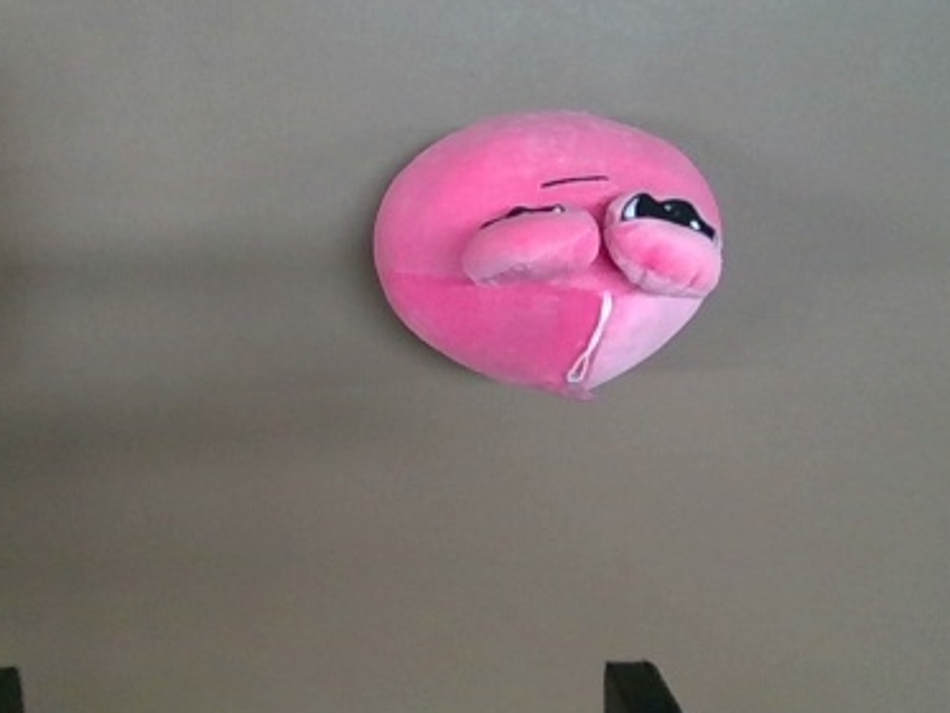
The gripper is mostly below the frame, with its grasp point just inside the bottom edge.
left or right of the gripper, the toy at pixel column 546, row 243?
right
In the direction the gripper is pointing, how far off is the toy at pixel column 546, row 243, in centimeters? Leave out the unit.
27.2
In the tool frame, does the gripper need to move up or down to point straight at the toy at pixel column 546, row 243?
up
